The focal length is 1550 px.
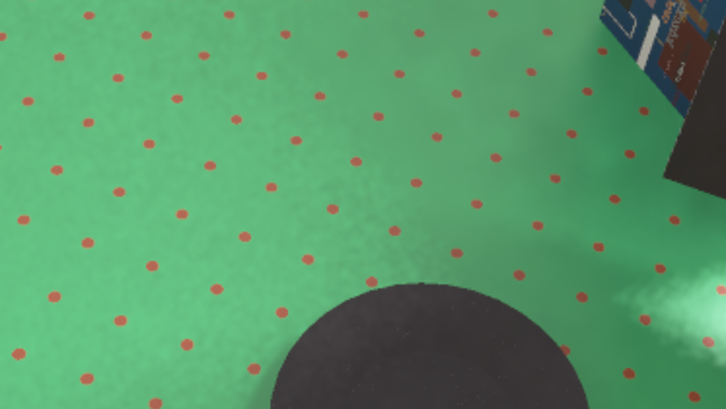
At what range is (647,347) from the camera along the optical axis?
0.82 m

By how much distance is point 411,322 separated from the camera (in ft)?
2.64

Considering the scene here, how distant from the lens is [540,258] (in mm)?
850

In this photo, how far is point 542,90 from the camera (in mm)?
923

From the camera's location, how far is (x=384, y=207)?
0.86 m

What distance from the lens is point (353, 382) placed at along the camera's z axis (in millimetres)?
789
